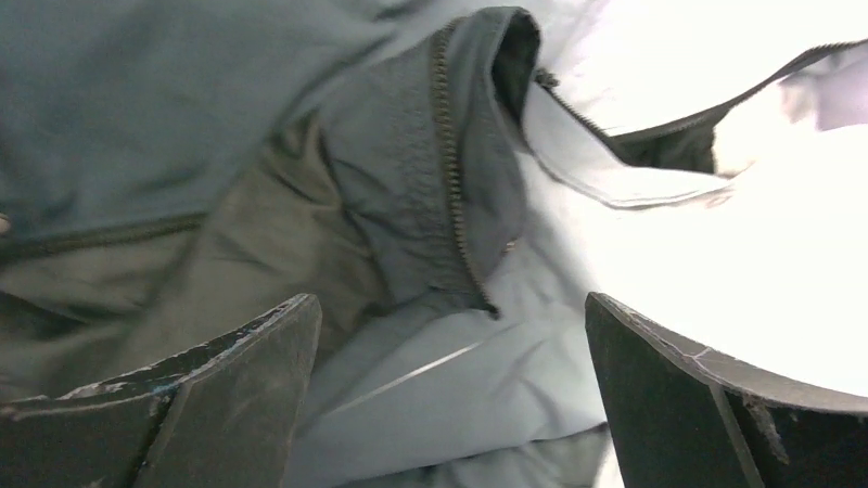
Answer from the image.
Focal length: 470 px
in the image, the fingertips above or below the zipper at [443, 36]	below
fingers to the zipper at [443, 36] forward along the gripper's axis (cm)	11.7
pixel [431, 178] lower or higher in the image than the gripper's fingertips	higher
